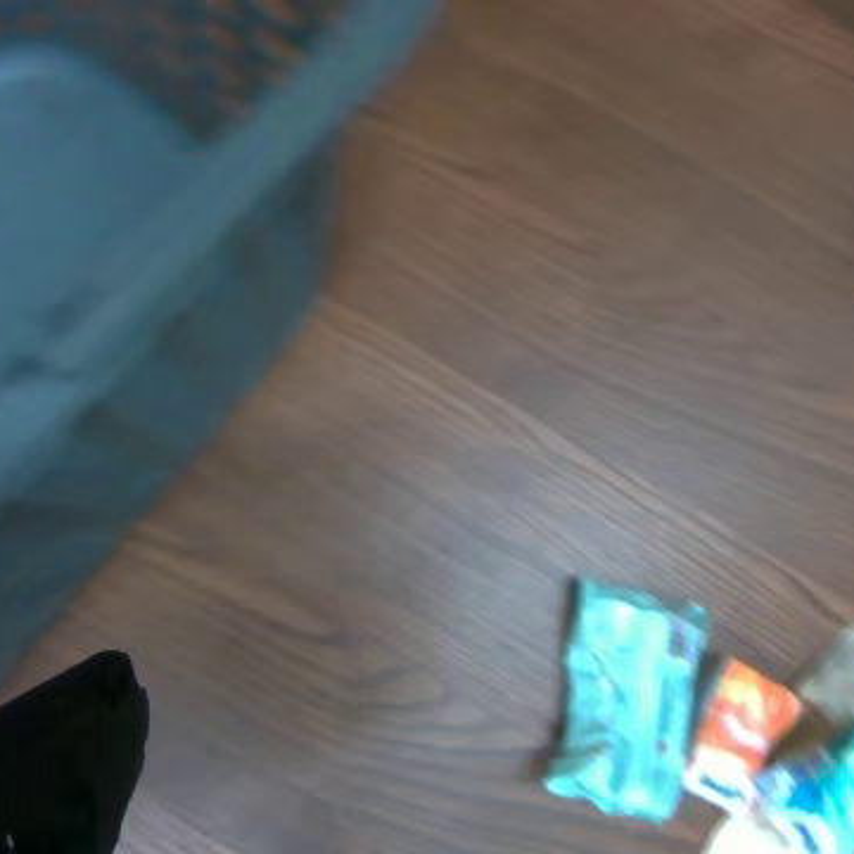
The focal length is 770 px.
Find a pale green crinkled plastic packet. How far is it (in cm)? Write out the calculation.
Location: (639, 639)
Opposite edges: (567, 692), (691, 712)
Size in pixels = √((691 - 567)² + (712 - 692)²) = 126 px
True size ≈ 6.8 cm
Depth = focal length × true size / size in pixels = 770 × 6.8 / 126 = 41.6 cm
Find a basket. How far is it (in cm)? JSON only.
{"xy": [43, 167], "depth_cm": 41.5}
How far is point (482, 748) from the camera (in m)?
0.430
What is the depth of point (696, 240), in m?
0.509
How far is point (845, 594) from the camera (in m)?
0.482
